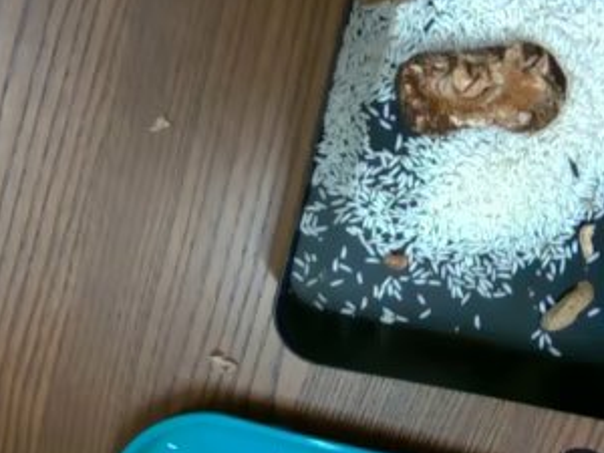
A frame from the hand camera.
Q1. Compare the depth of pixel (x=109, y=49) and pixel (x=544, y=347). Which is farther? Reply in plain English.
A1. Of pixel (x=109, y=49) and pixel (x=544, y=347), the one sitting further away is pixel (x=544, y=347).

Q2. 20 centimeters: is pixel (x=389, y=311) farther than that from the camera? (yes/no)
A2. yes

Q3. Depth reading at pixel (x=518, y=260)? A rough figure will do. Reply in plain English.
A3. The estimated depth of pixel (x=518, y=260) from the camera is 31 centimeters.

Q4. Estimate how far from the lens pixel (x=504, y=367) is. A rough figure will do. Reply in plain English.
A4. Measured from the camera, pixel (x=504, y=367) is 32 centimeters away.

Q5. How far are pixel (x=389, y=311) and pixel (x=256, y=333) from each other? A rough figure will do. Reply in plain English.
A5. Between pixel (x=389, y=311) and pixel (x=256, y=333), the distance is 6 centimeters.

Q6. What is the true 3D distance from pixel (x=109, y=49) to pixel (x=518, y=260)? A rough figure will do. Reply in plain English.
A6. A string stretched from pixel (x=109, y=49) to pixel (x=518, y=260) would measure 21 centimeters.

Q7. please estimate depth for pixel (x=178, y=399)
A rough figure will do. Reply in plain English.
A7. As far as I can tell, pixel (x=178, y=399) is 32 centimeters from the camera.

